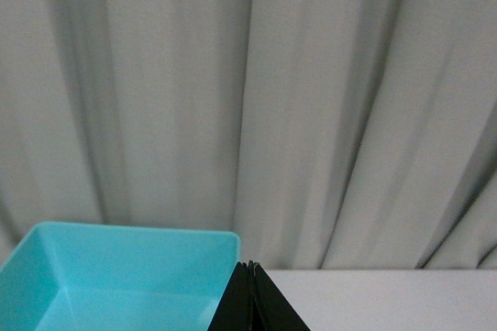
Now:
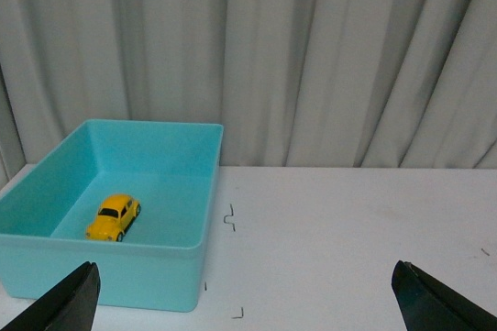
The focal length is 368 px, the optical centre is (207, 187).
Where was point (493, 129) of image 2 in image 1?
out of view
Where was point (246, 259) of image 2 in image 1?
out of view
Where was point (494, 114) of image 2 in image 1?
out of view
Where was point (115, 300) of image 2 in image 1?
out of view
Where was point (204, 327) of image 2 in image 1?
out of view
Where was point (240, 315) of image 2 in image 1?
out of view
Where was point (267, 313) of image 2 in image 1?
out of view
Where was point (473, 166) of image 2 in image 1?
out of view
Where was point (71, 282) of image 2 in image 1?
on the gripper
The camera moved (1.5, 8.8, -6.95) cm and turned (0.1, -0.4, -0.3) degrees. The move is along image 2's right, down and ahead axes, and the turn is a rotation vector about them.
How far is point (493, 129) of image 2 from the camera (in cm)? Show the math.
In image 1: out of view, so can't triangulate
Depth by eye ≈ 60.1 cm
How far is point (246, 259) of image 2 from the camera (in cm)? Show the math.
In image 1: out of view, so can't triangulate
Depth by eye ≈ 48.6 cm
